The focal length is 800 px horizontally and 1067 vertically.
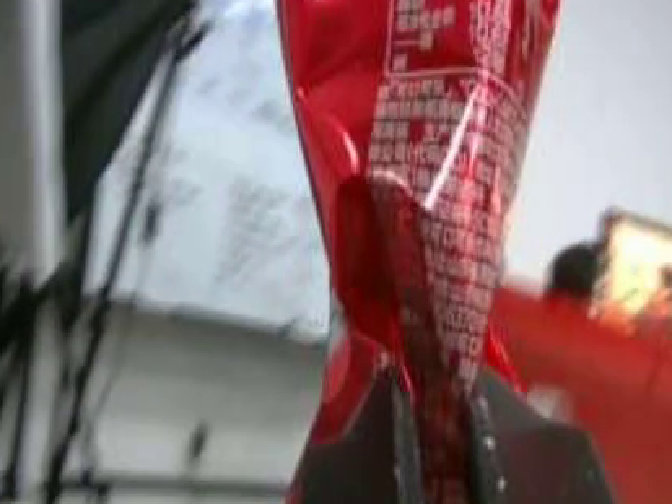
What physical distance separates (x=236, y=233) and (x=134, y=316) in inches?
16.66

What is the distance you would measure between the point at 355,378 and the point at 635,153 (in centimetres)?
410.2

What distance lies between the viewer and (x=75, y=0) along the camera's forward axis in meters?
1.176

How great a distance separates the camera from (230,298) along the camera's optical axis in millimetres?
2795

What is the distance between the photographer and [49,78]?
1.058m

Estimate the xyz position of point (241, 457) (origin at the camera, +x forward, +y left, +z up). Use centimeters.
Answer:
(312.6, 37.6, -62.1)

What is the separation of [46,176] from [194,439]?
2.039 m

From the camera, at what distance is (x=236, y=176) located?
2741 millimetres

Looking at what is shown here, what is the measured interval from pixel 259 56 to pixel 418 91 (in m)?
2.660

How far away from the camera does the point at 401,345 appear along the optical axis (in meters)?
0.134

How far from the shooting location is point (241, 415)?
3.100m

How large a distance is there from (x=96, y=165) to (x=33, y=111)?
187 mm

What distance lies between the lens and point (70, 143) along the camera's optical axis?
1187 mm

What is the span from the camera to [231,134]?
2.719 metres

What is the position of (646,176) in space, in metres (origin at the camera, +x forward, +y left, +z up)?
(4.008, -1.584, 0.283)

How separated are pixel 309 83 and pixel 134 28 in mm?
1218

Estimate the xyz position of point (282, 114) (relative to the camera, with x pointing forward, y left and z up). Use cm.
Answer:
(279.3, 18.4, 34.8)

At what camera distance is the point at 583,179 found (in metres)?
3.749
